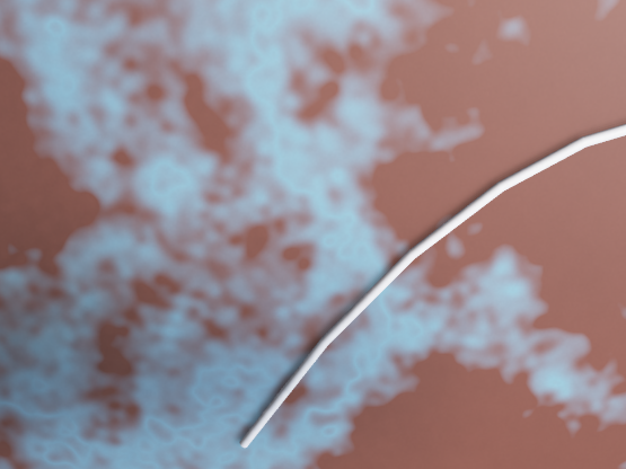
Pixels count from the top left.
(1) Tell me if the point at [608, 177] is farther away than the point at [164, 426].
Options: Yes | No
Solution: No
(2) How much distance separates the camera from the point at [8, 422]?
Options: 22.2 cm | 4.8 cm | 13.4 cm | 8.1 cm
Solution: 22.2 cm
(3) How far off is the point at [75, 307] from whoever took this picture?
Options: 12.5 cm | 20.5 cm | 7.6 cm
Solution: 20.5 cm
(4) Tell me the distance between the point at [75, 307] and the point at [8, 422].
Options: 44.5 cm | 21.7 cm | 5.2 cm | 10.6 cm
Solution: 5.2 cm
